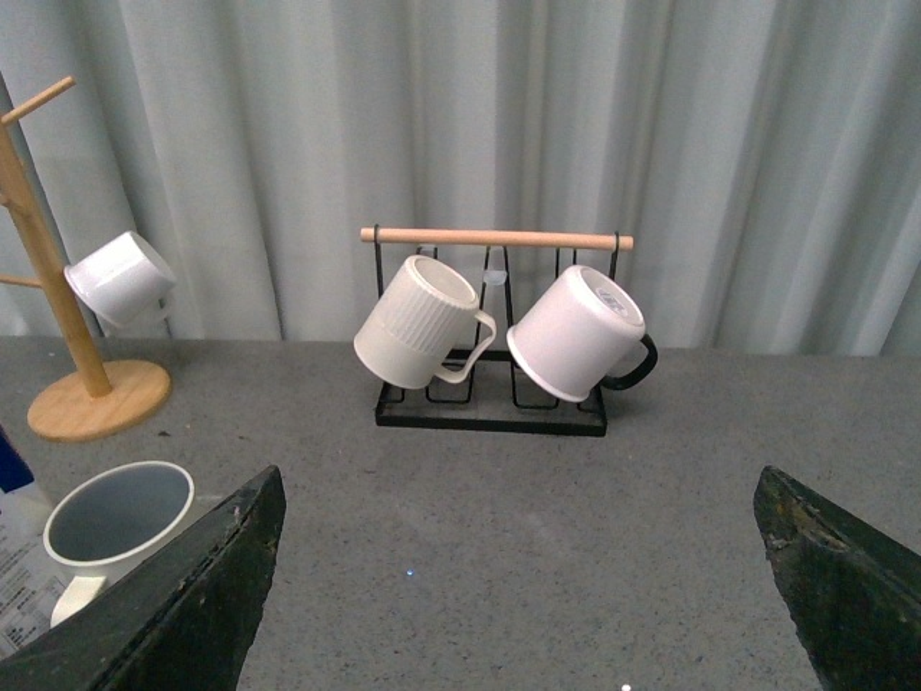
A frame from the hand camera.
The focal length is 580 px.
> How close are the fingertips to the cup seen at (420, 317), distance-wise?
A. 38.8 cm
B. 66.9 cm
A
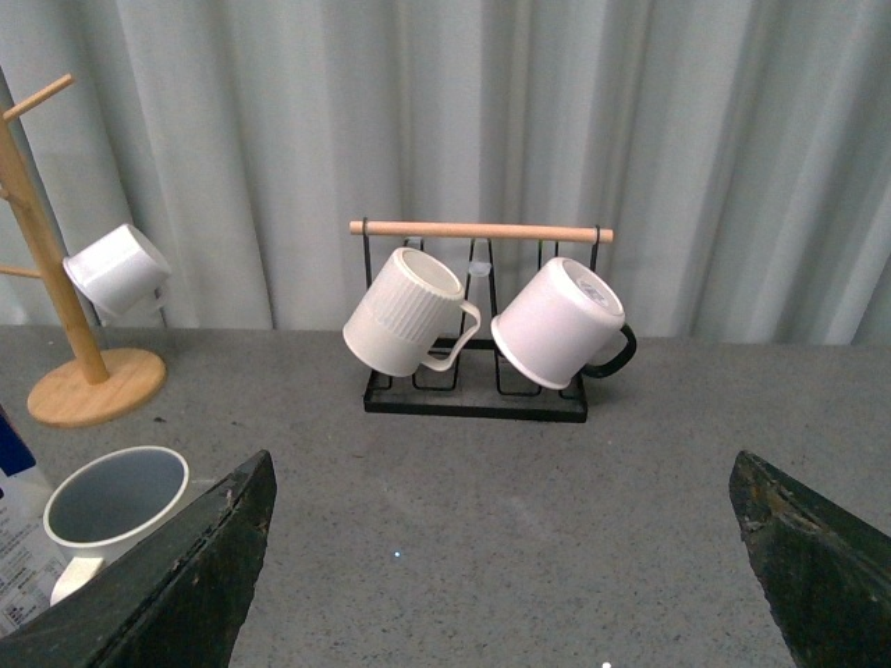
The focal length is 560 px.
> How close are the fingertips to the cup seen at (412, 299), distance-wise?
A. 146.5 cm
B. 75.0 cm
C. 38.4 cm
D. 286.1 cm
C
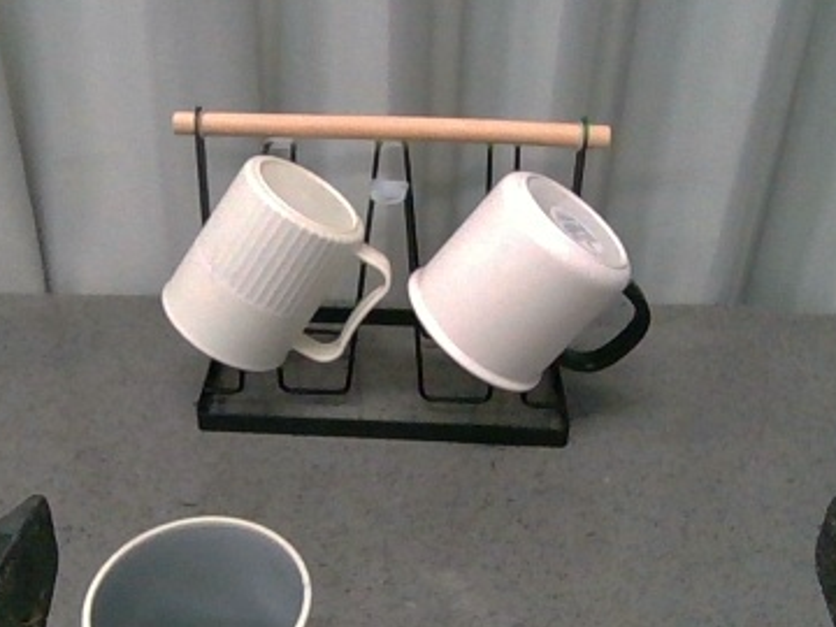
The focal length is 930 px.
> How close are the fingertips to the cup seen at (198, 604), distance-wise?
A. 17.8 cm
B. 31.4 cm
B
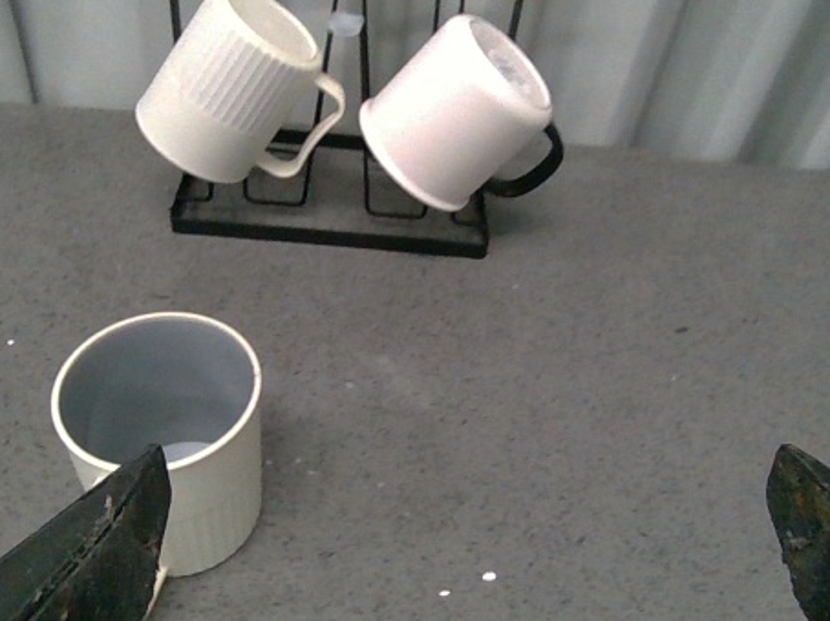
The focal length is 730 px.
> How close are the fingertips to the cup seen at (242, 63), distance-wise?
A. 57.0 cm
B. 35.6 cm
B
